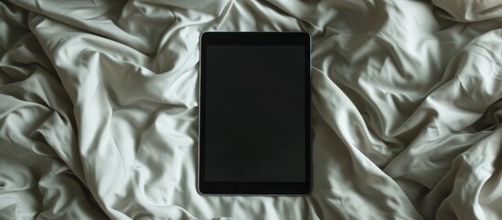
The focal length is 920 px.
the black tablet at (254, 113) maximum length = 0.24 m
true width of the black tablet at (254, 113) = 0.17 m
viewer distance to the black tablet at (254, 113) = 1.40 m
